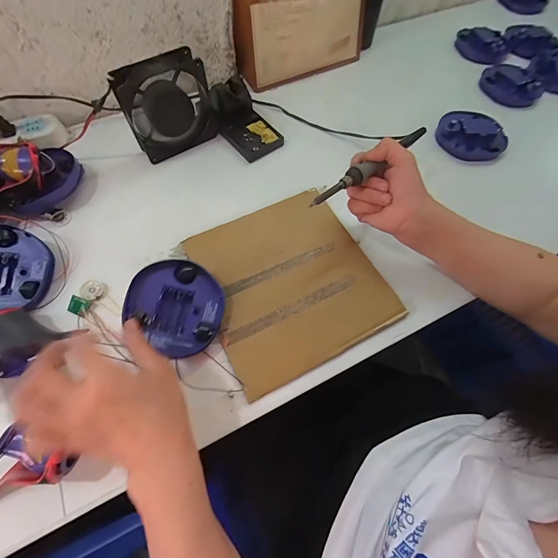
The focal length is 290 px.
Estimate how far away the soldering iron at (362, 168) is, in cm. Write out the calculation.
Opposite edges: (310, 206), (425, 128)
Real size across the line of sight ≈ 16.5 cm
Size in the image = sqrt((425 - 310)^2 + (206 - 128)^2) = 139 px
Distance from the camera = focal length * real size / size in the image = 290 * 16.5 / 139 = 34.4 cm
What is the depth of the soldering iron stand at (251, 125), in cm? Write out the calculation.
Opposite edges: (214, 85), (265, 155)
Real size across the line of sight ≈ 14.0 cm
Size in the image = sqrt((265 - 214)^2 + (155 - 85)^2) = 87 px
Distance from the camera = focal length * real size / size in the image = 290 * 14.0 / 87 = 46.7 cm
